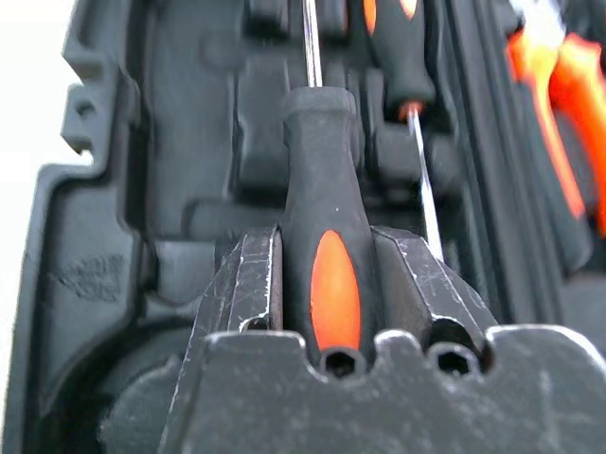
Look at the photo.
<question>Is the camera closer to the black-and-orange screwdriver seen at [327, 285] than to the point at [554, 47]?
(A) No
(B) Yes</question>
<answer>(B) Yes</answer>
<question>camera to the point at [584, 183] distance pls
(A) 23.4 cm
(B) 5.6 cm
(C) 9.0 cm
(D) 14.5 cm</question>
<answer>(D) 14.5 cm</answer>
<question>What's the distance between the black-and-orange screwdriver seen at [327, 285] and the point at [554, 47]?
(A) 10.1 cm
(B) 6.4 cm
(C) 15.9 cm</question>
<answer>(C) 15.9 cm</answer>
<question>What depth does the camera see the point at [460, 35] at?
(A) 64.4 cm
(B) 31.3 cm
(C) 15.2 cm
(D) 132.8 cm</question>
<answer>(C) 15.2 cm</answer>
